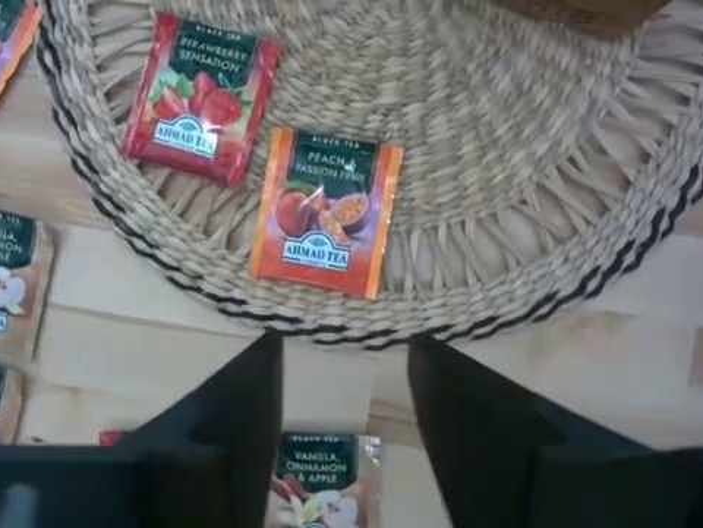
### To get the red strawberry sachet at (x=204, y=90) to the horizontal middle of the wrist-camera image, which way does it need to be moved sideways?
right

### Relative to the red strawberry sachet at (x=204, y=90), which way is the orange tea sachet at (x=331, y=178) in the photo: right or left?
right

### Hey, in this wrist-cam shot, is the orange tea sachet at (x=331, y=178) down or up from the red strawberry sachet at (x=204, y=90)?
down

